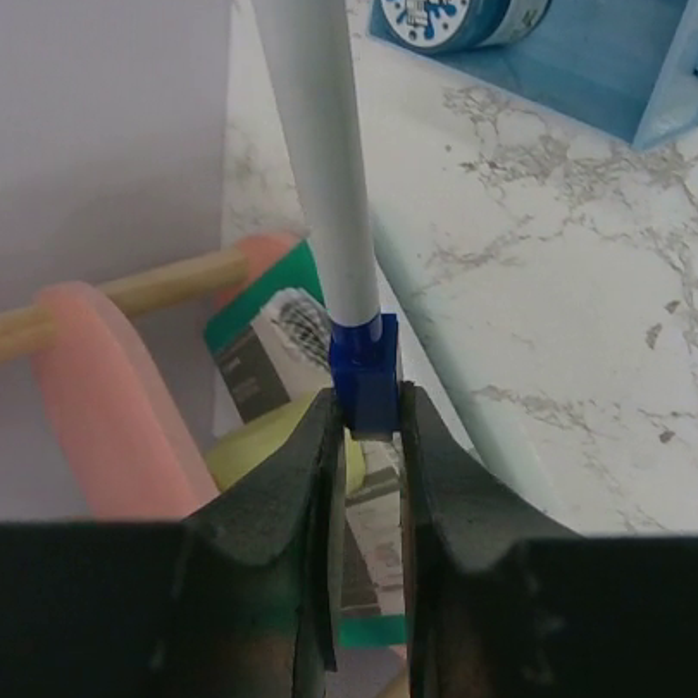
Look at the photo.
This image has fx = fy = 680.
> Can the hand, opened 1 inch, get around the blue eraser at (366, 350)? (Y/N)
Y.
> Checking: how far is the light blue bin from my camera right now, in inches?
13.4 inches.
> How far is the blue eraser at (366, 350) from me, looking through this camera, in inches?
4.8 inches.
